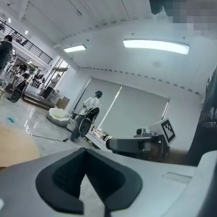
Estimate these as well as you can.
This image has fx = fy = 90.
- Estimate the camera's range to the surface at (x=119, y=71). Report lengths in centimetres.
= 344.0
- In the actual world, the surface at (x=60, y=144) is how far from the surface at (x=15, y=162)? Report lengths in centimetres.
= 159.4
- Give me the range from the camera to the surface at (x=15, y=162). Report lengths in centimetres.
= 32.8
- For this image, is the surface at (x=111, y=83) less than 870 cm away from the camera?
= Yep
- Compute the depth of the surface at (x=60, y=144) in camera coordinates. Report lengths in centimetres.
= 177.2
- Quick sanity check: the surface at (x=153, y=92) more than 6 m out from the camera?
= Nope
